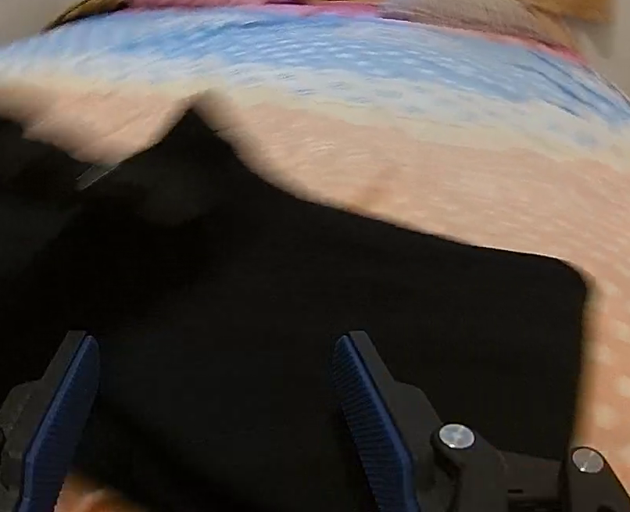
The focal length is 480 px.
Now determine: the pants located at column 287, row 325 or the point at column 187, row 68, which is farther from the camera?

That's the point at column 187, row 68.

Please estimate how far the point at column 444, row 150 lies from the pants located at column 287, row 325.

approx 0.293 meters

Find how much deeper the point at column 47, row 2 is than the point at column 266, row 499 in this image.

Close to 1.801 meters.

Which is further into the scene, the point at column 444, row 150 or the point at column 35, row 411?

My answer is the point at column 444, row 150.

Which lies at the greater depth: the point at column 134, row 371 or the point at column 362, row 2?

I think the point at column 362, row 2.

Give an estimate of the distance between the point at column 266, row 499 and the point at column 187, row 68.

Just about 0.642 meters.

